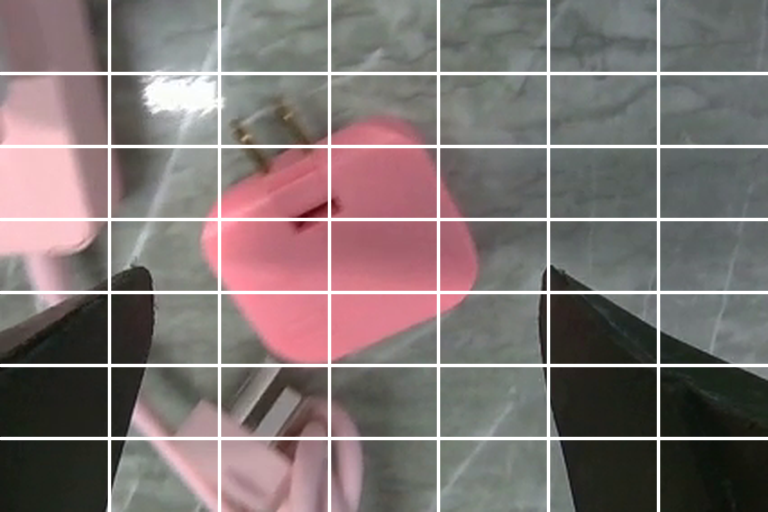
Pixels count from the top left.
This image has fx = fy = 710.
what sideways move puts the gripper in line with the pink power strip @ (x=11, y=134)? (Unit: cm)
7.8 left
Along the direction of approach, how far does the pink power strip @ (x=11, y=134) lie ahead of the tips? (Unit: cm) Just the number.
3.5
